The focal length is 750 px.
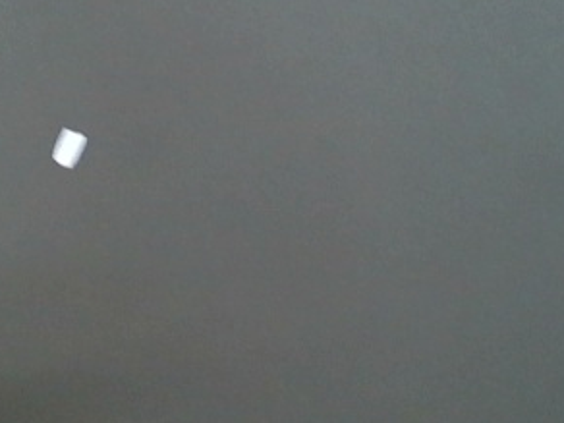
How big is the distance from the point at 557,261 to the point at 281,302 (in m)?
0.254

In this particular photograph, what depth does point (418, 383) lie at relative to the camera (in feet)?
2.342

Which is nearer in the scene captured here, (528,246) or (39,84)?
(39,84)

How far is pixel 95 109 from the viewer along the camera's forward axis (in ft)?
1.963

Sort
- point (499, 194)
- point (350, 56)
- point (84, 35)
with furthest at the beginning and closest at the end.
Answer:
1. point (499, 194)
2. point (350, 56)
3. point (84, 35)

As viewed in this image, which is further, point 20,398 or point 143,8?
point 20,398

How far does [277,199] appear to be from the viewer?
646 mm

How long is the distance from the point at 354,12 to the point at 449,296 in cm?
26.8

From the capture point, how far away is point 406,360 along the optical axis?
706 millimetres

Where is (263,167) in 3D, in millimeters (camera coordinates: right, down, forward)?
(-17, -38, 638)

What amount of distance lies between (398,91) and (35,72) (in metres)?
0.303

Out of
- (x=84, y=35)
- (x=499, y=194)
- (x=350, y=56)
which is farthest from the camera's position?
(x=499, y=194)

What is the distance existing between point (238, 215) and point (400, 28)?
20.6cm

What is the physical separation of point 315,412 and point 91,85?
35.9cm

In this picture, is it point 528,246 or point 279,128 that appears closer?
point 279,128

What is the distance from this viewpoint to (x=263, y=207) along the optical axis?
646mm

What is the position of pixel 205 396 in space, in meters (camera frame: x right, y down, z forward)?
(-0.070, 0.169, 0.677)

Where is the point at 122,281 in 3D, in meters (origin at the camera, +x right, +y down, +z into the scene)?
(-0.139, 0.060, 0.637)

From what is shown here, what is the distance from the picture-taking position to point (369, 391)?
2.317ft

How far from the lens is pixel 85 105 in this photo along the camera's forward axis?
59.6 centimetres

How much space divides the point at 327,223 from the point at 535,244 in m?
0.192

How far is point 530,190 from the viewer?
2.259ft

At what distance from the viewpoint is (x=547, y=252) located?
706 mm
